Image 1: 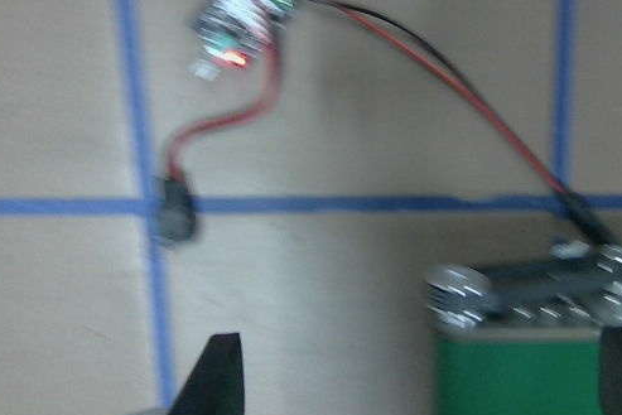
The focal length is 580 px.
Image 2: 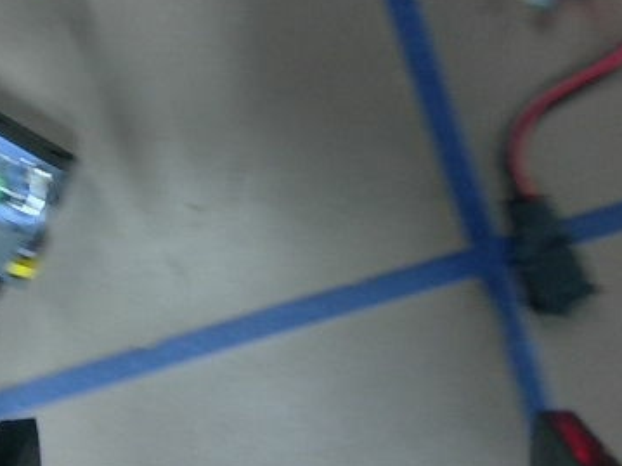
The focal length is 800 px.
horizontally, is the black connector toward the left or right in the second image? Right
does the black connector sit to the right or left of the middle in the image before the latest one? Left
